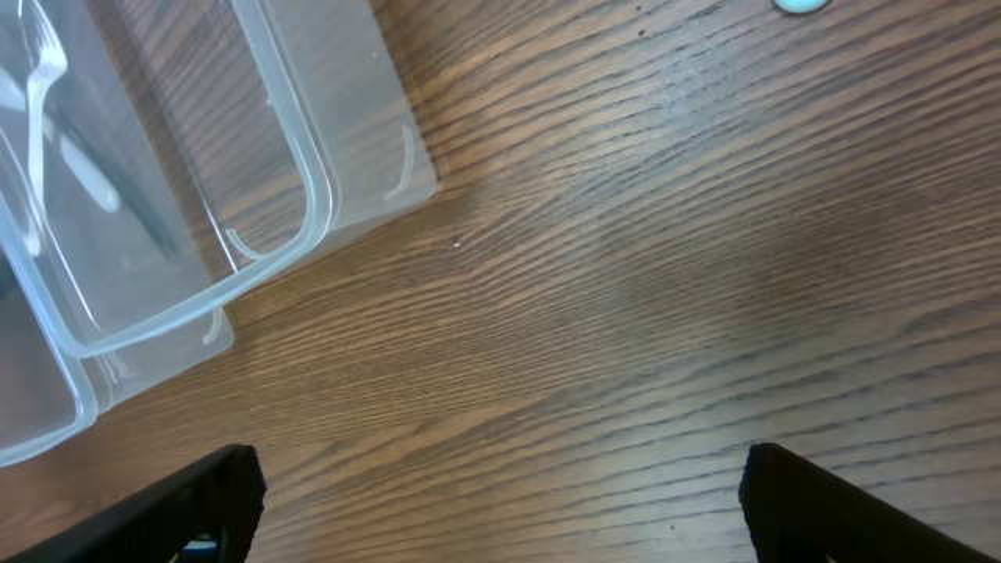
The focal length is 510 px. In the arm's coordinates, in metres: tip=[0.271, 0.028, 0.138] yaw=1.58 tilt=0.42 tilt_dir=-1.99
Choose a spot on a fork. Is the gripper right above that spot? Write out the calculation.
Fork: pixel (50, 69)
Where the gripper would land: (621, 280)
Error right in the image ≈ -0.398 m
Error up in the image ≈ 0.111 m
Image right, in the arm's axes = (cos(yaw), sin(yaw)) = (cos(1.58), sin(1.58)) = (-0.009, 1.000)
Image up, in the arm's axes = (-sin(yaw), cos(yaw)) = (-1.000, -0.009)
Move = error right × image right + error up × image up = -0.398 × (-0.009, 1.000) + 0.111 × (-1.000, -0.009) = (-0.107, -0.399) m
New position = tip + move = (0.271, 0.028) + (-0.107, -0.399) = (0.164, -0.371) m
Distance to move = √((-0.107)² + (-0.399)²) = 0.413 m
Lined up (within 0.02 m)? 0.413 ≥ 0.02, so no
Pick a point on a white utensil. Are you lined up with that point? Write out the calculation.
White utensil: pixel (96, 182)
Where the gripper would land: (621, 280)
Error right in the image ≈ -0.371 m
Error up in the image ≈ 0.033 m
Image right, in the arm's axes = (cos(yaw), sin(yaw)) = (cos(1.58), sin(1.58)) = (-0.009, 1.000)
Image up, in the arm's axes = (-sin(yaw), cos(yaw)) = (-1.000, -0.009)
Move = error right × image right + error up × image up = -0.371 × (-0.009, 1.000) + 0.033 × (-1.000, -0.009) = (-0.030, -0.371) m
New position = tip + move = (0.271, 0.028) + (-0.030, -0.371) = (0.241, -0.343) m
Distance to move = √((-0.030)² + (-0.371)²) = 0.372 m
Lined up (within 0.02 m)? 0.372 ≥ 0.02, so no
